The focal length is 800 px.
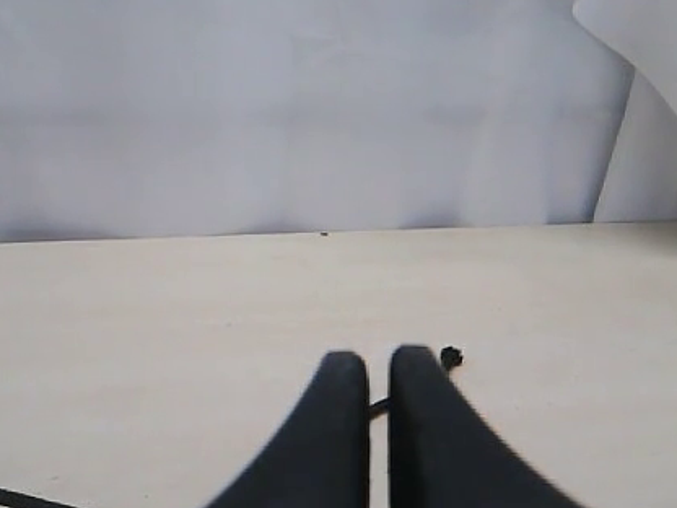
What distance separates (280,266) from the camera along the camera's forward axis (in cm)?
69.8

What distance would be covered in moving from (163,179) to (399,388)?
65.0 cm

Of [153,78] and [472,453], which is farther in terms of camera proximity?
[153,78]

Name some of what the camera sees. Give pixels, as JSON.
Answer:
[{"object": "cord", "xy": [7, 500]}]

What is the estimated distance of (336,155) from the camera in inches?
29.37

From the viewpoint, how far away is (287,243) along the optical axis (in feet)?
2.44

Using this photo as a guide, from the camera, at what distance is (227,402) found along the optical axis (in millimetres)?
511

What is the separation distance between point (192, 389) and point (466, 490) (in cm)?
46.2

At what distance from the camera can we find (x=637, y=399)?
53.7 cm

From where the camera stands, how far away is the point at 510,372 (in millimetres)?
561

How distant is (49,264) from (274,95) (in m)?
0.24

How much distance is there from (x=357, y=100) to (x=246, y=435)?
1.162 ft

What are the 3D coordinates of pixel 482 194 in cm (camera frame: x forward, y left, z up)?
(79.6, -14.4, 5.9)

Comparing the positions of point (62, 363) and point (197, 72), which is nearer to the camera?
point (62, 363)

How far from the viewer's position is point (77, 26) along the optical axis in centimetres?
65.4

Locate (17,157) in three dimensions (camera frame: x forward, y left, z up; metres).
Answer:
(0.694, 0.276, 0.084)

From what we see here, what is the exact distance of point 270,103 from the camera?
2.336 feet

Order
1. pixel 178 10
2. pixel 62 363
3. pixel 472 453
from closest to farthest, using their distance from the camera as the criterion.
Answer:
pixel 472 453, pixel 62 363, pixel 178 10
